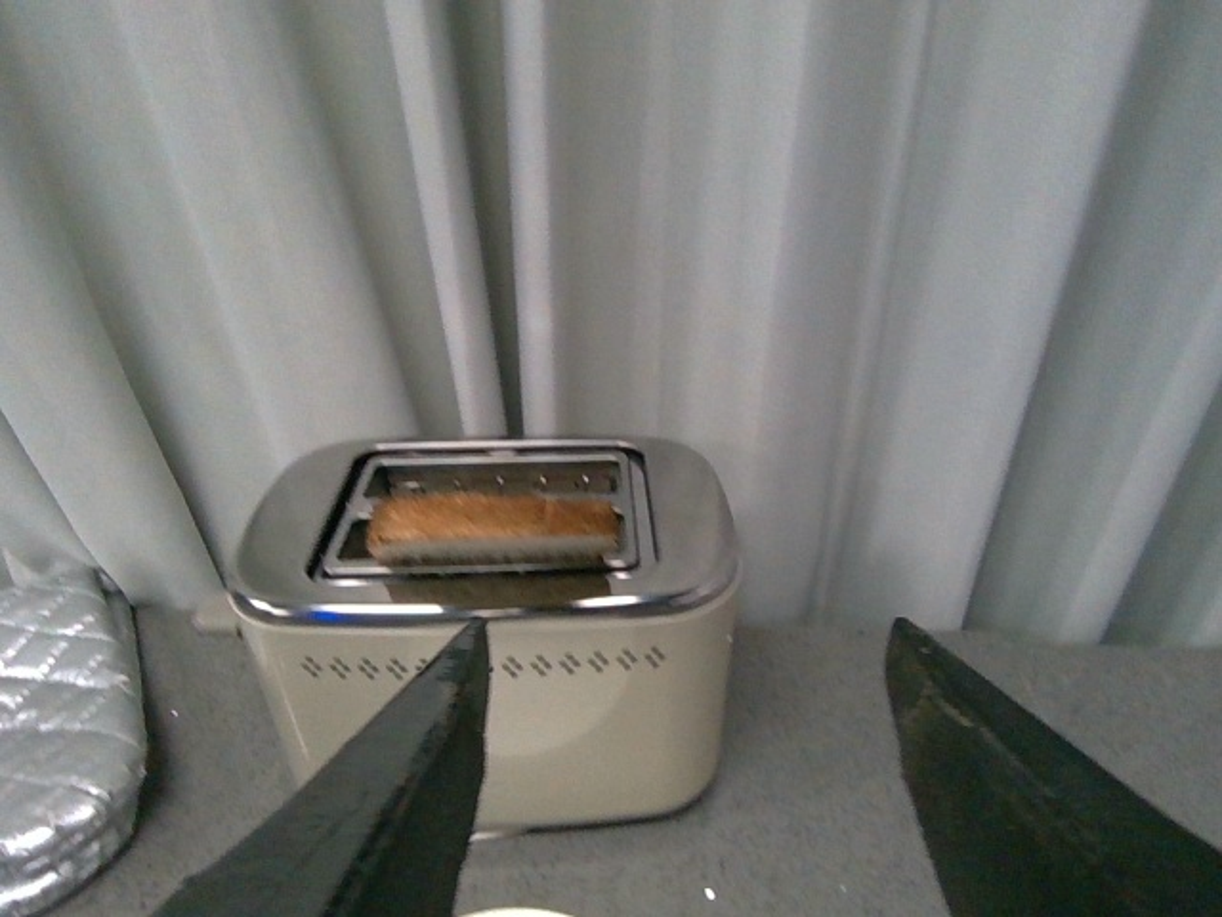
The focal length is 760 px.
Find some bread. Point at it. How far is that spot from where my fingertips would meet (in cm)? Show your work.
Where the fingertips would meet: pixel (672, 638), depth ≈ 10.0 cm
Bread: pixel (464, 526), depth ≈ 30.5 cm
Forward = object depth - fingertip depth = 30.5 - 10.0 = 20.5 cm
Right of the fingertips ≈ -6.7 cm
Down from the fingertips ≈ 0.1 cm
Straight-line distance = √(forward² + right² + down²) = √(20.5² + (-6.7)² + 0.1²) = 21.6 cm
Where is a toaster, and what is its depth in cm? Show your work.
Location: (608, 644)
Opposite edges: (243, 635), (732, 635)
Apparent size = 732 - 243 = 489 px
Real size ≈ 23.2 cm
Distance = focal length × real size / apparent size = 760 × 23.2 / 489 = 36.1 cm
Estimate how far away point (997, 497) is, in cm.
50.8
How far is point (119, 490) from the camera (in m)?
0.53
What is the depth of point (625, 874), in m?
0.41
